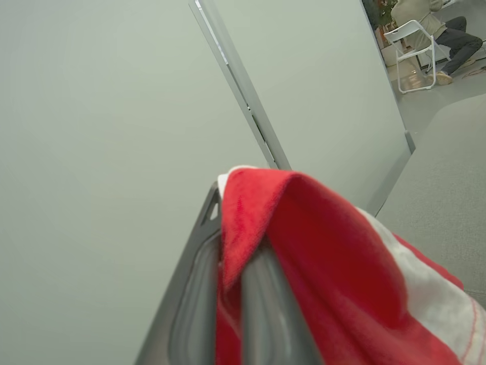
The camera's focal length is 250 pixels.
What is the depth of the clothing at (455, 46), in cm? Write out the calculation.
Physical size ≈ 36.6 cm
Endpoints: (442, 32), (467, 59)
Size in pixels = √((467 - 442)² + (59 - 32)²) = 37 px
Depth = focal length × physical size / size in pixels = 250 × 36.6 / 37 = 247.3 cm
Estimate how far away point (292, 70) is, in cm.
83.9
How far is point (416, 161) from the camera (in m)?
0.787
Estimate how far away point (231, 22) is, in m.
0.710
